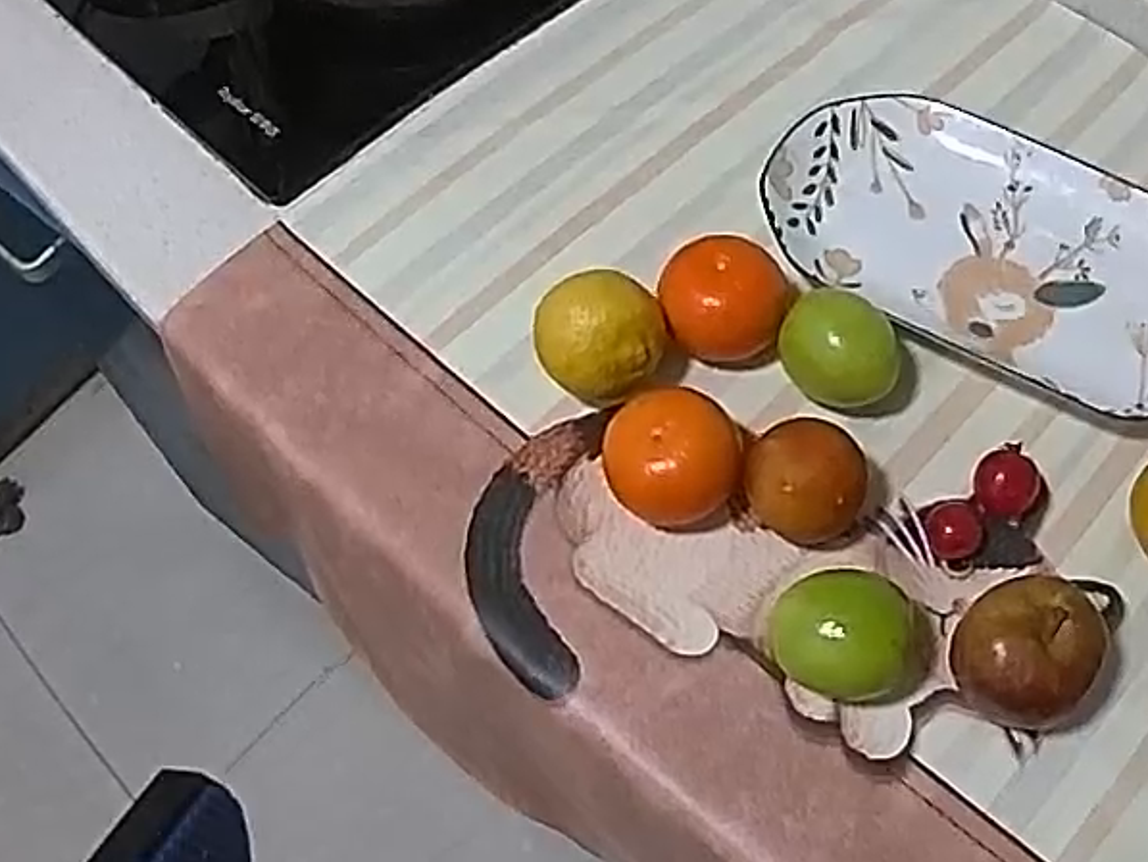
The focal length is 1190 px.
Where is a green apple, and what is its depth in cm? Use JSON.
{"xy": [839, 345], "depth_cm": 54.7}
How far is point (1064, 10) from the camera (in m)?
0.744
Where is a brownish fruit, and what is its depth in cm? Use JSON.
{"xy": [806, 480], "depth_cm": 51.0}
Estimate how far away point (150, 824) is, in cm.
9.9
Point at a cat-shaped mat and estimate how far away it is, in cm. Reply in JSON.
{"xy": [672, 582], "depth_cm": 53.5}
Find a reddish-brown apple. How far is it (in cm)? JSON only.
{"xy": [1027, 649], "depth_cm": 46.5}
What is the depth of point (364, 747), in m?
1.253
